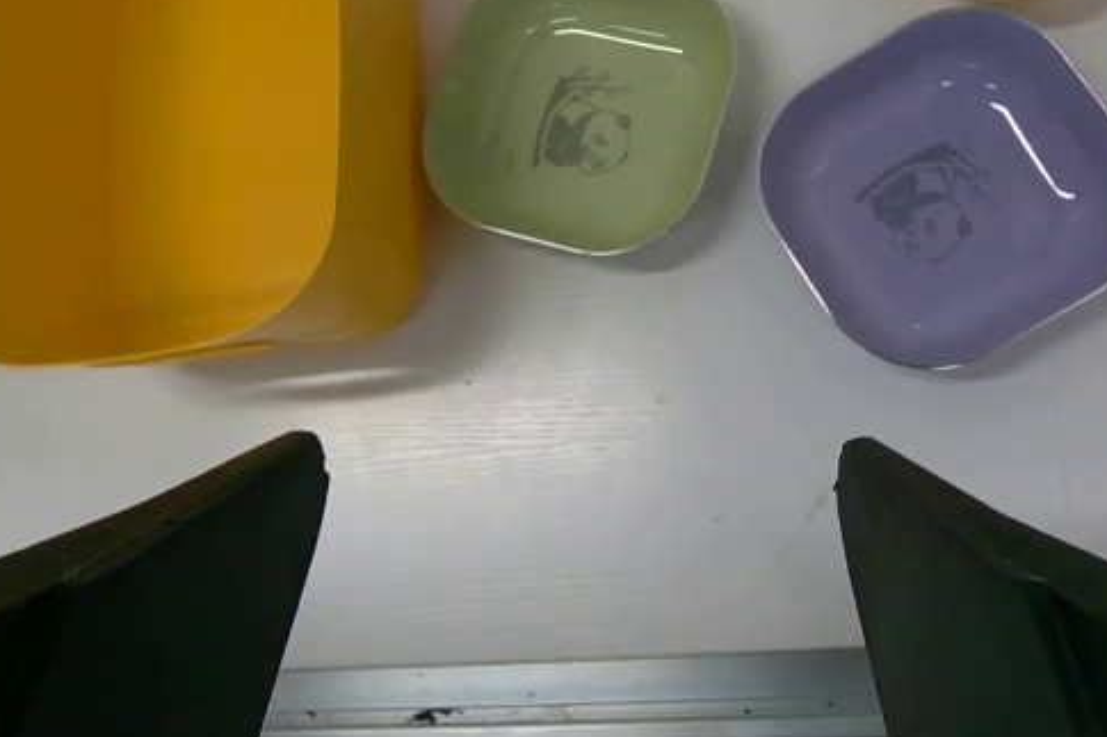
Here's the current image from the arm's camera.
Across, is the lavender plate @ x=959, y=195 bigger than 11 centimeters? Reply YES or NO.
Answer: YES
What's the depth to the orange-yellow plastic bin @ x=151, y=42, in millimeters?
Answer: I'd estimate 518 millimeters.
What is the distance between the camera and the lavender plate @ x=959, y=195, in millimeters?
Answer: Close to 413 millimeters.
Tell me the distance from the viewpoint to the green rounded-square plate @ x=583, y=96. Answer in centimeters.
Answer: It's roughly 46.0 centimeters from the lens.
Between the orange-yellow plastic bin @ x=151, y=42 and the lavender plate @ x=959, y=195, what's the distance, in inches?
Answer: That's roughly 17.9 inches.
